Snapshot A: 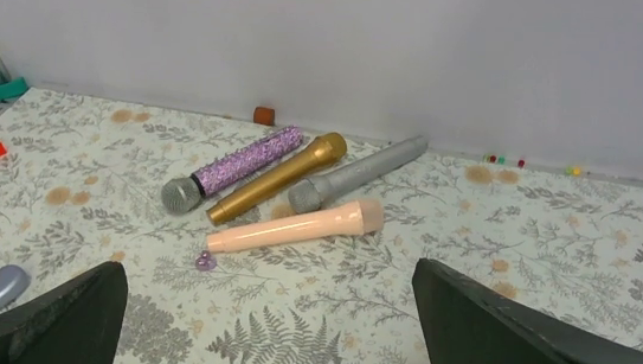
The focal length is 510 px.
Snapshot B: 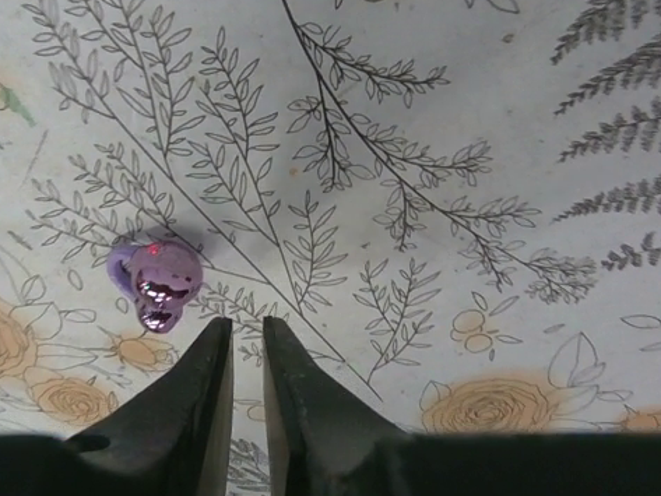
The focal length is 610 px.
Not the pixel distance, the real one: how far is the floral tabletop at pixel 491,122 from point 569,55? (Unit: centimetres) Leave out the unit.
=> 2.0
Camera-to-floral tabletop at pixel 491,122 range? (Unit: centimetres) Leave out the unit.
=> 14.2
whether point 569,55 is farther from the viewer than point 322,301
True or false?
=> False
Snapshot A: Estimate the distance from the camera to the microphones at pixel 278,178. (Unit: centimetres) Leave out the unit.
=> 73.8
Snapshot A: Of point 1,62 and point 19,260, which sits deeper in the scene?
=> point 1,62
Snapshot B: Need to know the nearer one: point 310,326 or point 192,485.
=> point 192,485
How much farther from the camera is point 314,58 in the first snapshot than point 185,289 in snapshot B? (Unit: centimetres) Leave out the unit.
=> 62.9
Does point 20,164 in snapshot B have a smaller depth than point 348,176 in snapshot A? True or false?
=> True
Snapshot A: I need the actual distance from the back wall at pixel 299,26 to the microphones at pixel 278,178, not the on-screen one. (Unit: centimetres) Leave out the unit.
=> 22.0
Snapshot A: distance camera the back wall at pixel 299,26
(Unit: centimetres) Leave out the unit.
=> 74.9
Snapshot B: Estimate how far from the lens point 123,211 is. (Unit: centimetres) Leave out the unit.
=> 15.1
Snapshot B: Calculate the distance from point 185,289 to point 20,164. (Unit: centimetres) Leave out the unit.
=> 5.1
